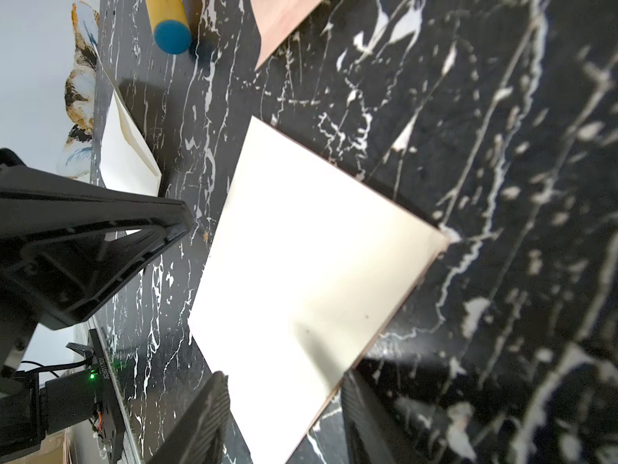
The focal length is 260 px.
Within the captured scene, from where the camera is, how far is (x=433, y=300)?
0.268 feet

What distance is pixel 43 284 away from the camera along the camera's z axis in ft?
0.34

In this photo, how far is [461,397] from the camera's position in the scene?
0.08m

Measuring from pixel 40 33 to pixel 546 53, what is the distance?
25.56 inches

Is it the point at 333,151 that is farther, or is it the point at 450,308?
the point at 333,151

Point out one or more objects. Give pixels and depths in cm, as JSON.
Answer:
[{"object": "envelope", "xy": [308, 261], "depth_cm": 11.2}]

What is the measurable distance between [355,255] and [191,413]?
0.227 ft

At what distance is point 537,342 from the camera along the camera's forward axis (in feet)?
0.22

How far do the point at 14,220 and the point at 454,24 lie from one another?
0.16 metres

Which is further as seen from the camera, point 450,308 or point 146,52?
point 146,52

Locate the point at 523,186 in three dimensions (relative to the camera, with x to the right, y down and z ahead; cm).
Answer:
(5.2, -1.0, 6.9)

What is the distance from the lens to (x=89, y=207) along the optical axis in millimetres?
96

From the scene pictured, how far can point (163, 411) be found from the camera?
8.57 inches

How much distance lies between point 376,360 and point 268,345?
5.7cm

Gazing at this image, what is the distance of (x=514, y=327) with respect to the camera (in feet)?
0.23

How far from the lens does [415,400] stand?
0.09 metres

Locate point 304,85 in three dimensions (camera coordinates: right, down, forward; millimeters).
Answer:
(-3, -60, 114)

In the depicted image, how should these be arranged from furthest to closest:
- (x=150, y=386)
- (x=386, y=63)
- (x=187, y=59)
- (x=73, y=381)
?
(x=73, y=381) > (x=150, y=386) > (x=187, y=59) > (x=386, y=63)
